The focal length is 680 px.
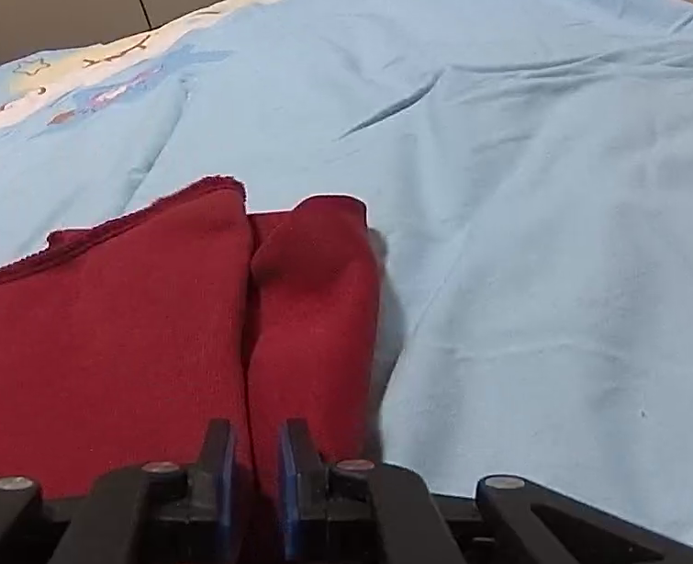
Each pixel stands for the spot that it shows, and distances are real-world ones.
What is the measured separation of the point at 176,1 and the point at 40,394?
2.85 meters

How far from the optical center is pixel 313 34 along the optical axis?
2.208ft

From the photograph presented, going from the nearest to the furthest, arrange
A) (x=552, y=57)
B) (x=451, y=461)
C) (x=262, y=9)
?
(x=451, y=461), (x=552, y=57), (x=262, y=9)

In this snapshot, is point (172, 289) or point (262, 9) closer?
point (172, 289)

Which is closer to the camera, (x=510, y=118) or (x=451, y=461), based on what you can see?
(x=451, y=461)

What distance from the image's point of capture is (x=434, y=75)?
428mm

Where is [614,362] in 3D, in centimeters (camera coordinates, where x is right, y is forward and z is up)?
(7.6, 18.1, -2.3)

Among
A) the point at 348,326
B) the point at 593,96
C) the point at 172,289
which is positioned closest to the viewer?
the point at 348,326

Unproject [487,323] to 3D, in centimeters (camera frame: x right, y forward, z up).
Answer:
(4.6, 21.5, -1.3)

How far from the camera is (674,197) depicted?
0.764ft

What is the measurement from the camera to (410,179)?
0.34 metres

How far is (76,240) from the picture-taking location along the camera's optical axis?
12.80 inches

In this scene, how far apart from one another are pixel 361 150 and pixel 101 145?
30.5cm

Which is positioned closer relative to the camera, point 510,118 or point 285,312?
point 285,312

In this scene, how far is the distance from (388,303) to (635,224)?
0.308ft

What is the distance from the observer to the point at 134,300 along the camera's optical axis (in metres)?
0.26

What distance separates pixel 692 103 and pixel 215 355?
10.44 inches

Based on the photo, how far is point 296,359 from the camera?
19.9 cm

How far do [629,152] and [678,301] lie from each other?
0.349 ft

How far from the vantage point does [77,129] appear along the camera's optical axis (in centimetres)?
67.9

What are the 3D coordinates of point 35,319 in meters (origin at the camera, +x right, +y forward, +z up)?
(-0.138, 0.281, -0.017)

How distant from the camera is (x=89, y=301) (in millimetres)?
278

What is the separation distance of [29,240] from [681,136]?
1.339 feet
